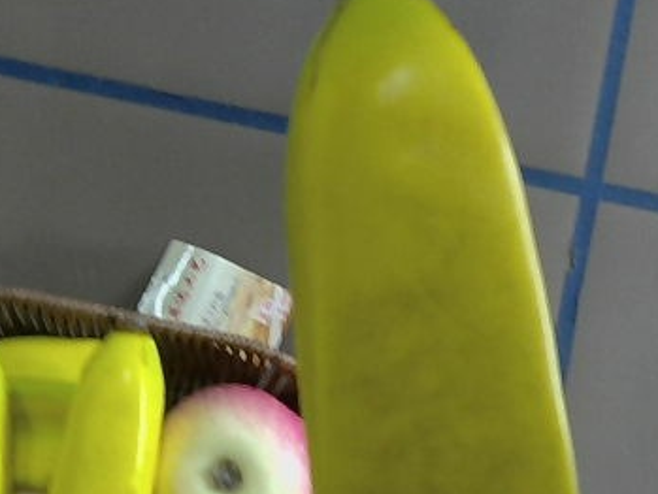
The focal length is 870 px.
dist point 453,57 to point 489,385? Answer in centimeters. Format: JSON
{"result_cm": 4.7}
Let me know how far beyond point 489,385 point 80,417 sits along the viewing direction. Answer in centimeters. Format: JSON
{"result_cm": 24.0}
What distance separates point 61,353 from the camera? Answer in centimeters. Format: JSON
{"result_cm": 40.7}
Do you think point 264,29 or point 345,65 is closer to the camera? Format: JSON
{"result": "point 345,65"}
